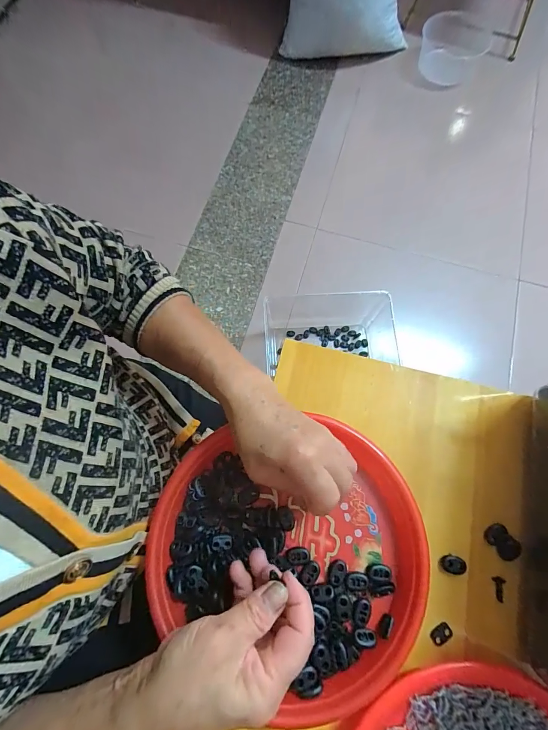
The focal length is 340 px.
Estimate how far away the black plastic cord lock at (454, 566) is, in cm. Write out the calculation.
Opposite edges: (438, 565), (467, 565)
Physical size ≈ 2.6 cm
Size in pixels = 467 - 438 = 29 px
Distance from the camera = focal length · physical size / size in pixels = 340 · 2.6 / 29 = 30.5 cm
